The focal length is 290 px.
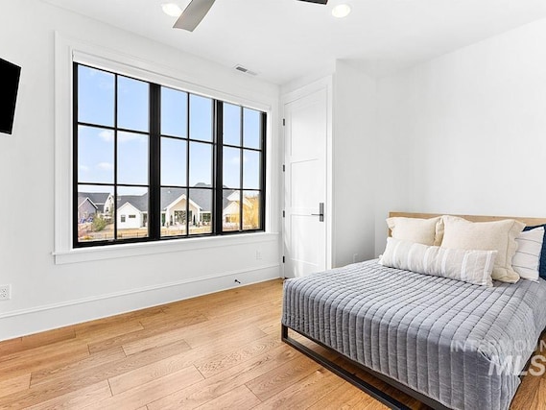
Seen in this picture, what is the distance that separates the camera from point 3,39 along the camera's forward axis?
2.25 m

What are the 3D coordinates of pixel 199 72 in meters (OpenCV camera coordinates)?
(-0.80, -1.45, 3.24)

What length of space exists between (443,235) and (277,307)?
5.47ft

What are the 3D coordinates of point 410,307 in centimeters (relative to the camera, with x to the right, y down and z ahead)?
(78, 58, 162)

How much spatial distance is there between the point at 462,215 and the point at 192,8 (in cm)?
288

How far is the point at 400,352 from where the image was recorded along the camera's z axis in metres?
1.46

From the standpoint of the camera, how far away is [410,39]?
9.04 ft

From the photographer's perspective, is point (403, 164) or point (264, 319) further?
point (403, 164)

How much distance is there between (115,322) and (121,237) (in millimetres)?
764

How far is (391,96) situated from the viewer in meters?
3.48

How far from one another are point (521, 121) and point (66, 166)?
12.8 ft

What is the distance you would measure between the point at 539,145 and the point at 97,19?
12.9 ft

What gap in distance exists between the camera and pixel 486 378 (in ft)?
3.86

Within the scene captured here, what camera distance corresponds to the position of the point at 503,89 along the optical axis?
258 cm

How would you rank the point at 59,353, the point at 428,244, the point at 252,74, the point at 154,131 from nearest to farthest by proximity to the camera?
1. the point at 59,353
2. the point at 428,244
3. the point at 154,131
4. the point at 252,74

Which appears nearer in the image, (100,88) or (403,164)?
(100,88)

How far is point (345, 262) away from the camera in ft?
11.0

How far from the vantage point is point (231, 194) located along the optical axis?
365cm

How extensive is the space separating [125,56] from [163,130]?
0.72 meters

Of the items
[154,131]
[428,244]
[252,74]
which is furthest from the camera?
[252,74]

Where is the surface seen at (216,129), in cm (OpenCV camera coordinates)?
(-66, -89, 349)

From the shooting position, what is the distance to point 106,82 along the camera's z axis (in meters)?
2.79

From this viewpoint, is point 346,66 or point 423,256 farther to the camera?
point 346,66
